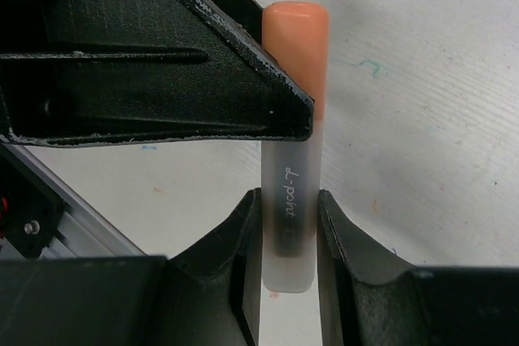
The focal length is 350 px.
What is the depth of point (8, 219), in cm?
34.8
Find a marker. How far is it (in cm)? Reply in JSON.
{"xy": [295, 26], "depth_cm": 11.8}
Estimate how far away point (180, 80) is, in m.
0.096
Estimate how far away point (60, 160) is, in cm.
33.9
